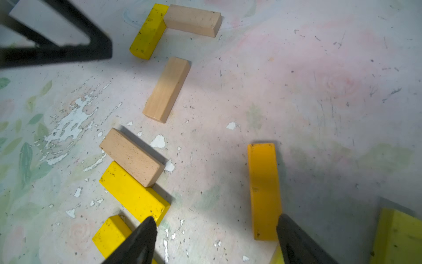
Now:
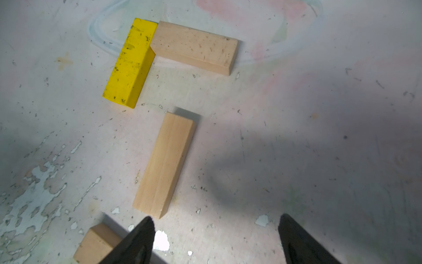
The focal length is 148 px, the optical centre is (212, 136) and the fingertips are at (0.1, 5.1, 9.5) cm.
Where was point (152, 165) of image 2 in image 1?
[158, 88]
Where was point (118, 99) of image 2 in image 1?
[139, 50]
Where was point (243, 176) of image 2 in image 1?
[220, 98]
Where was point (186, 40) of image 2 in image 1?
[186, 14]
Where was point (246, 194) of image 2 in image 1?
[221, 109]
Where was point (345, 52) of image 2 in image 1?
[294, 20]
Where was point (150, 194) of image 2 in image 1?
[154, 104]
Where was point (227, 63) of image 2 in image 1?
[212, 26]
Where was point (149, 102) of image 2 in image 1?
[159, 56]
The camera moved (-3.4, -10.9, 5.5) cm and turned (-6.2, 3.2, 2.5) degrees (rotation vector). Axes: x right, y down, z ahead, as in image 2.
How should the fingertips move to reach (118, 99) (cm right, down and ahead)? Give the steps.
Same point in image 1: (139, 50)
Lens distortion: small, but non-square pixels can throw off triangulation
Depth by eye ≈ 15.9 cm
Right of the camera ≈ -10.1 cm
Down from the camera ≈ -3.7 cm
From the fingertips = (right, down, depth) - fingertips = (-10.1, -3.7, 15.9) - (0.1, 5.1, 9.5) = (-10.2, -8.8, 6.4) cm
Between the fingers? no
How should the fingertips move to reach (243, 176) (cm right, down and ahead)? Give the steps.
Same point in image 1: (220, 98)
Lens distortion: small, but non-square pixels can throw off triangulation
Depth by eye ≈ 14.7 cm
Right of the camera ≈ 3.1 cm
Down from the camera ≈ 3.7 cm
From the fingertips = (right, down, depth) - fingertips = (3.1, 3.7, 14.7) - (0.1, 5.1, 9.5) = (3.0, -1.4, 5.2) cm
Between the fingers? no
